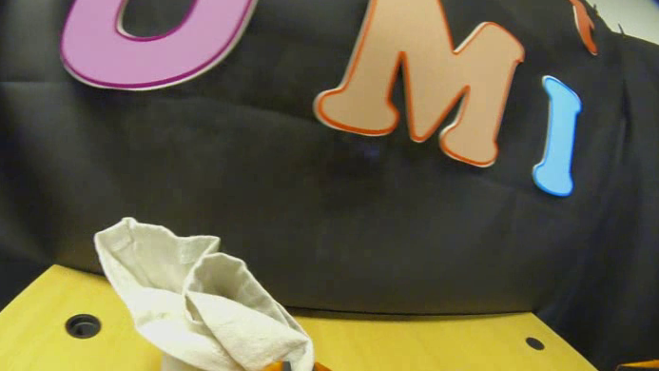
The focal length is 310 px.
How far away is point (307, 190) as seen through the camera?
38.1 centimetres

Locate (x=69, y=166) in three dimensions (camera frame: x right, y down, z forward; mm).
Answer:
(-338, -46, 295)

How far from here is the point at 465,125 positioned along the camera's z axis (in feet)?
1.30

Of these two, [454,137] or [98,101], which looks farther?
[454,137]

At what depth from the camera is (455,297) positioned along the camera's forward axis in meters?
0.51

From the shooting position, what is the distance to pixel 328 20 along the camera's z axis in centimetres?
31.5

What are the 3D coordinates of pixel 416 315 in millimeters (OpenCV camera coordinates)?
(173, 276, 519)

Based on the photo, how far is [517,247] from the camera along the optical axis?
0.50m

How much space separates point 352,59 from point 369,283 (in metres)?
0.36

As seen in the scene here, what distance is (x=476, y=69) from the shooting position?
1.217ft

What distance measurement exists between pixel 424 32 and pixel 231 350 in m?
0.43

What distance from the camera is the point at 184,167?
33.8 centimetres

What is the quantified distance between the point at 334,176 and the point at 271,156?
83mm

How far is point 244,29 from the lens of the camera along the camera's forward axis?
0.30 m

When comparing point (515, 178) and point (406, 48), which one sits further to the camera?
point (515, 178)

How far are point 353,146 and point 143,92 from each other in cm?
26.5

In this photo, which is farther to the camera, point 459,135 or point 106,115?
point 459,135

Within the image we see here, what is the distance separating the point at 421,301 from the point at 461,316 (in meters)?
0.15

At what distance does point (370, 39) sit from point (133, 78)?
0.28 meters

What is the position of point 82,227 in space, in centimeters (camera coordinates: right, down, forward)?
(-34.8, 5.2, 32.3)

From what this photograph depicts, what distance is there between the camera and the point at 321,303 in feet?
1.47
